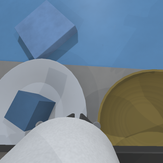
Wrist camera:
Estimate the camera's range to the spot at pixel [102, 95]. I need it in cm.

17.5 cm.

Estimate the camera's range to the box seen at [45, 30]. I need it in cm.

24.2 cm.

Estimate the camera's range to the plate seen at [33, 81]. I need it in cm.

22.4 cm.

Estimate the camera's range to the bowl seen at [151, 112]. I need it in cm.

14.2 cm.

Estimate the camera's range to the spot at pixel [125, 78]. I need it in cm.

12.5 cm.

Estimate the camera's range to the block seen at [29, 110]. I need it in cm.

15.0 cm.

